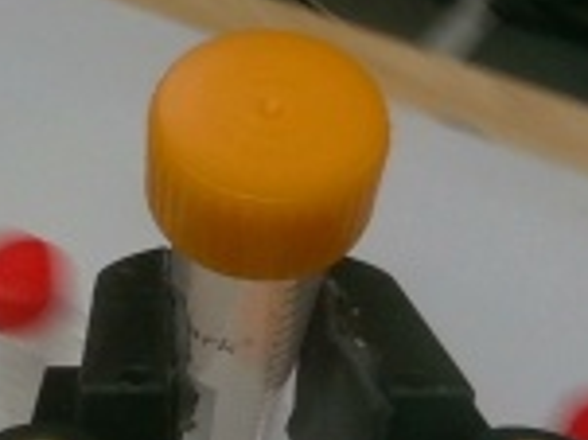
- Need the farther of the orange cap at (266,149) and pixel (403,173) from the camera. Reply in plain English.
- Pixel (403,173) is the farther one.
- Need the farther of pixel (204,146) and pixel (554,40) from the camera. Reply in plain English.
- Pixel (554,40) is the farther one.
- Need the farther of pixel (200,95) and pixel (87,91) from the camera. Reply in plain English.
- Pixel (87,91) is the farther one.
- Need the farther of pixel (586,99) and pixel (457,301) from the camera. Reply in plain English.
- Pixel (586,99) is the farther one.
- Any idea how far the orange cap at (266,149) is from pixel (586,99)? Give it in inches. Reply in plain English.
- My estimate is 69.1 inches.
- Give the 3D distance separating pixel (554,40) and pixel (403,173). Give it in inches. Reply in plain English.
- About 61.2 inches, straight-line.
